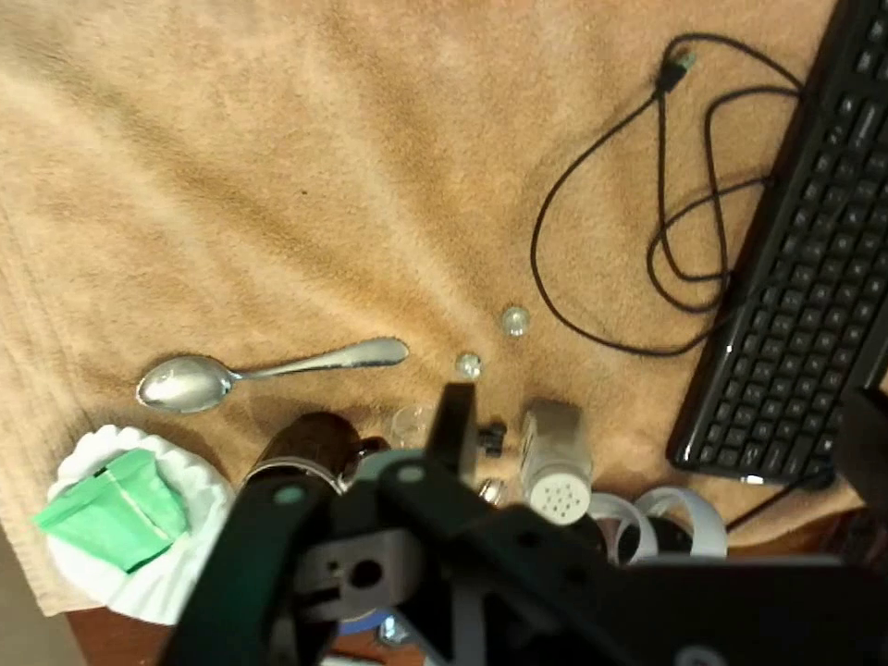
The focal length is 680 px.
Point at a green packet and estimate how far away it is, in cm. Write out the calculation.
Pixel: (117, 514)
Edge pixels: (75, 546), (167, 486)
Size in the image = √((167 - 75)² + (546 - 486)²) = 110 px
Actual size ≈ 8.0 cm
Depth = focal length × actual size / size in the image = 680 × 8.0 / 110 = 49.5 cm
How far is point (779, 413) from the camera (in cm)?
51.1
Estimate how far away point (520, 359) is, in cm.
51.1
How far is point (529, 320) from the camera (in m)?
0.499
